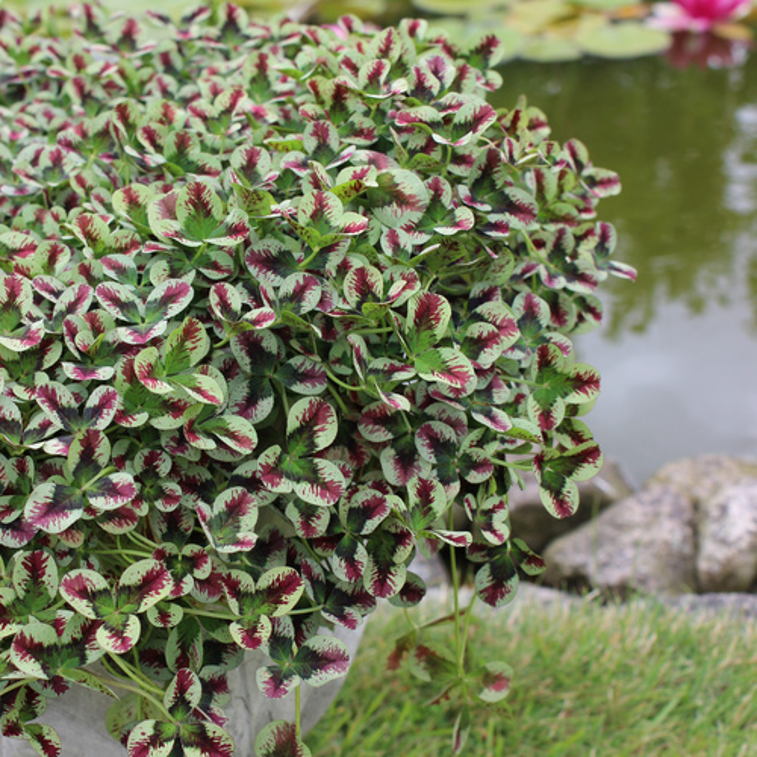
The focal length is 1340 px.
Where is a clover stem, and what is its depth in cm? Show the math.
Position in the image: (456, 601)
Edge pixels: (450, 507), (461, 677)
Size in the image = sqrt((461 - 450)**2 + (677 - 507)**2) = 170 px
Actual size ~ 7.7 cm
Distance from the camera = focal length * actual size / size in the image = 1340 * 7.7 / 170 = 60.7 cm
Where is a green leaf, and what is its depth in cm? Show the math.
Position in the image: (185, 347)
Edge pixels: (167, 374), (200, 323)
Size in the image = sqrt((200 - 167)**2 + (374 - 323)**2) = 61 px
Actual size ~ 2.3 cm
Distance from the camera = focal length * actual size / size in the image = 1340 * 2.3 / 61 = 50.5 cm
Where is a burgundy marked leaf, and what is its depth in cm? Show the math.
Position in the image: (565, 476)
Edge pixels: (545, 506), (592, 441)
Size in the image = sqrt((592 - 545)**2 + (506 - 441)**2) = 80 px
Actual size ~ 3.3 cm
Distance from the camera = focal length * actual size / size in the image = 1340 * 3.3 / 80 = 55.3 cm
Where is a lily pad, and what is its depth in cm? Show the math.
Position in the image: (623, 40)
Edge pixels: (576, 40), (669, 40)
Size in the image = 669 - 576 = 93 px
Actual size ~ 16.3 cm
Distance from the camera = focal length * actual size / size in the image = 1340 * 16.3 / 93 = 234.9 cm
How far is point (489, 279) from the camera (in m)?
0.581
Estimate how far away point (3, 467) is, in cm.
51.0
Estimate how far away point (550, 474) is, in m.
0.546
